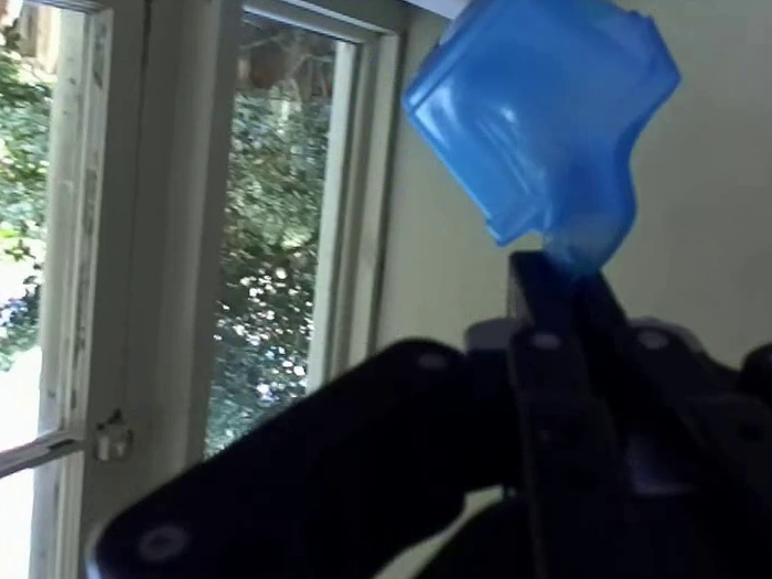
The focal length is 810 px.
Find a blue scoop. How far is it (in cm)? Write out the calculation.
Pixel: (538, 92)
Edge pixels: (485, 217), (606, 2)
Size in the image = sqrt((606 - 485)^2 + (217 - 2)^2) = 247 px
Physical size ≈ 4.7 cm
Distance from the camera = focal length * physical size / size in the image = 810 * 4.7 / 247 = 15.4 cm
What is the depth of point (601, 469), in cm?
9.0
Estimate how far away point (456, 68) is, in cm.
15.8
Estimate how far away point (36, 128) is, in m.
0.75
